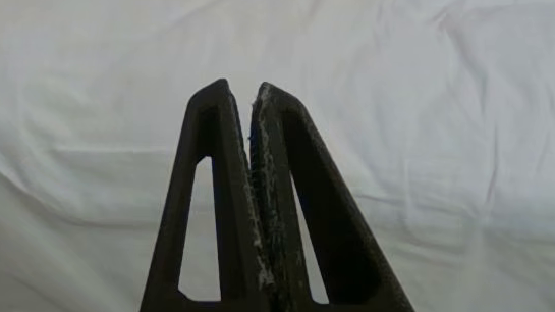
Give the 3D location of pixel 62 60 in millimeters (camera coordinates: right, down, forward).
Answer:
(-145, -63, 428)

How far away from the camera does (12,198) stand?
16.76 inches

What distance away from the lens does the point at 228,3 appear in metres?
0.463

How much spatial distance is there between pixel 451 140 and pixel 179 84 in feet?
0.558

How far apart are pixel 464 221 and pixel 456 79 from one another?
0.302ft

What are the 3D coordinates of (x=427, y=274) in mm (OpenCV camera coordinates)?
(92, 75, 433)

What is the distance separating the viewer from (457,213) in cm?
40.4

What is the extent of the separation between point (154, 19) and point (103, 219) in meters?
0.142

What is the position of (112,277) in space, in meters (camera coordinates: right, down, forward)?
(-0.118, 0.087, 0.460)

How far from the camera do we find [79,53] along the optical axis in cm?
43.2

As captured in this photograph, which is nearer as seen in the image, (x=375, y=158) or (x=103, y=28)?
(x=375, y=158)

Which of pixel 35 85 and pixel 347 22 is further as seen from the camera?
pixel 347 22

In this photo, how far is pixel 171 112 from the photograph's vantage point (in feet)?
1.353

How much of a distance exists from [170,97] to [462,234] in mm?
196

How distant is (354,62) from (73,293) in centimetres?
25.9

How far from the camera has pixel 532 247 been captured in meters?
0.414

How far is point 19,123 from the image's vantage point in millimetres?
412

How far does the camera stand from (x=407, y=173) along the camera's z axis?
0.401 m

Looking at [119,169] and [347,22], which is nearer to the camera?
[119,169]

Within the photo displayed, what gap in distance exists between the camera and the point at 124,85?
0.420m

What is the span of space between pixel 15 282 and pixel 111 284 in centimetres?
7.7
